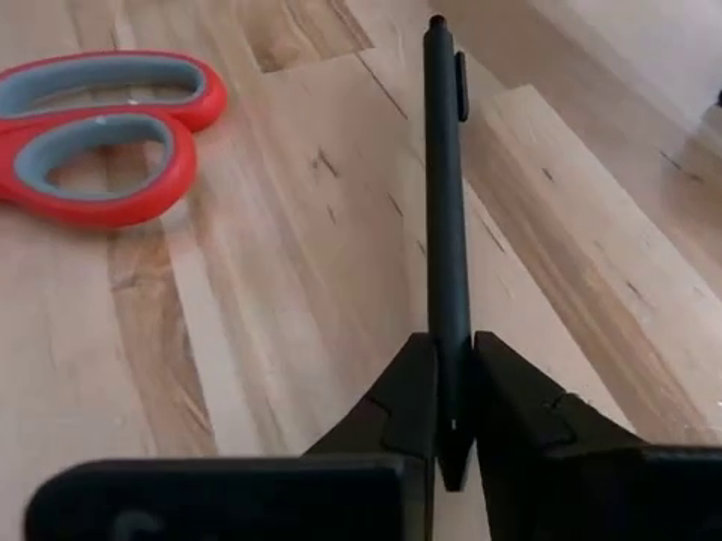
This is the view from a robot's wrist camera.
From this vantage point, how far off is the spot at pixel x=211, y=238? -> It's roughly 5.5 in from the lens.
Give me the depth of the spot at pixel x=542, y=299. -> I'd estimate 4.9 in.
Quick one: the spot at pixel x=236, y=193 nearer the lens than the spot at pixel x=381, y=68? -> yes
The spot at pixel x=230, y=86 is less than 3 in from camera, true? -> no
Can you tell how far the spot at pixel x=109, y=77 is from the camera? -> Maybe 6.5 in.
